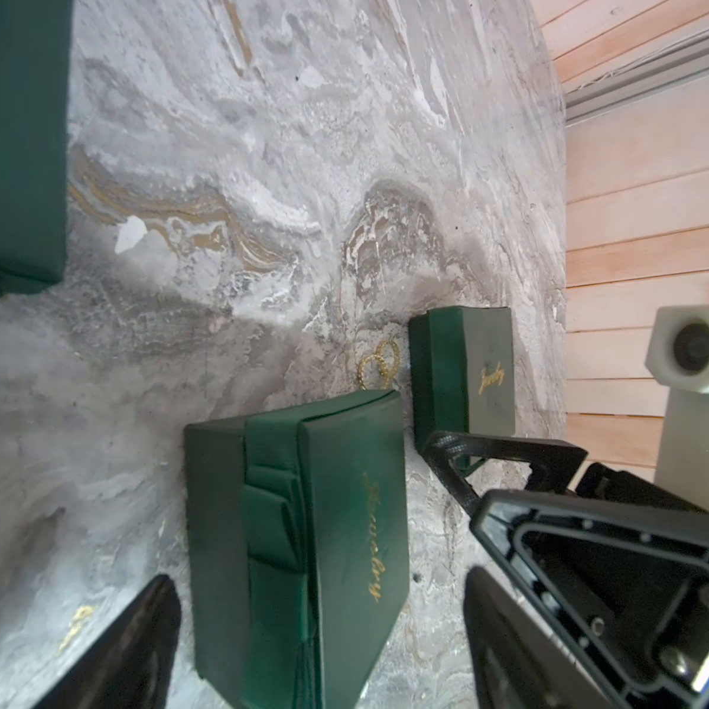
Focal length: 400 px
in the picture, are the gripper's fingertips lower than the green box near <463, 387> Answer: yes
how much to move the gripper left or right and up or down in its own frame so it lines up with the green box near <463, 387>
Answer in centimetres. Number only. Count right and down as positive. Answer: 7.7, 2.1
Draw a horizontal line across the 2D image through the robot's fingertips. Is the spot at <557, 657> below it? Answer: yes
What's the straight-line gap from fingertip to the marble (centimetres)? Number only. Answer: 16.2
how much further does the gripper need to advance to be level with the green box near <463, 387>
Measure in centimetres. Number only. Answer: 12.5
